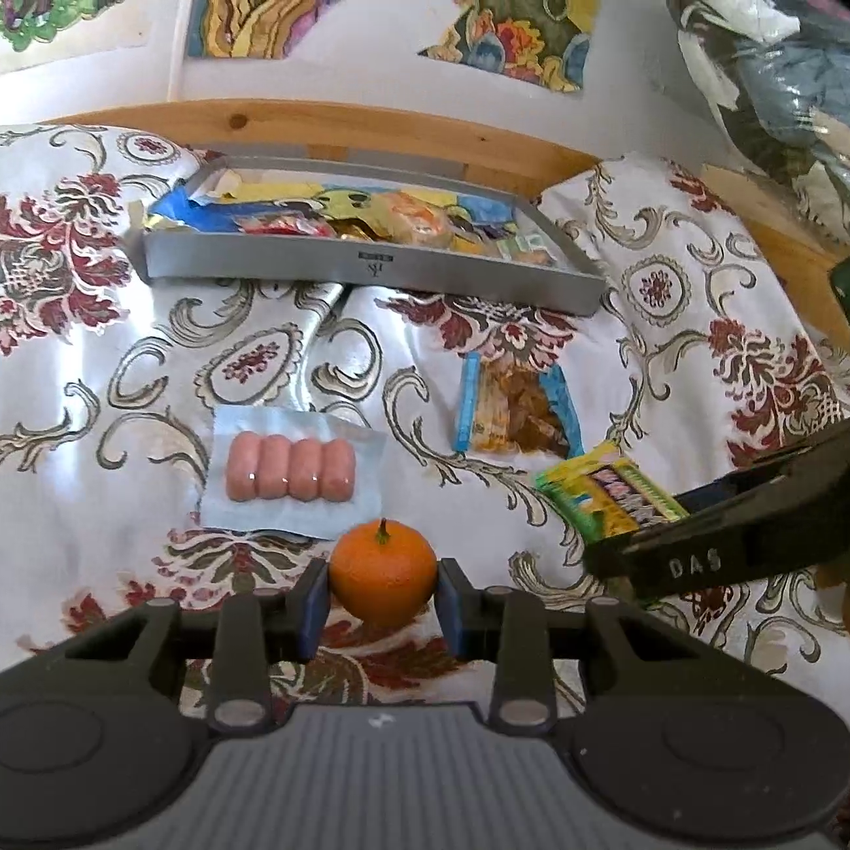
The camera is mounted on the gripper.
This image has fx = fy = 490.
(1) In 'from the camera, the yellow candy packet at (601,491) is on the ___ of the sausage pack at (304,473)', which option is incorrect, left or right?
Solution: Left
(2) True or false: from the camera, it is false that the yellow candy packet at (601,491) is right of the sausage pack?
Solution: False
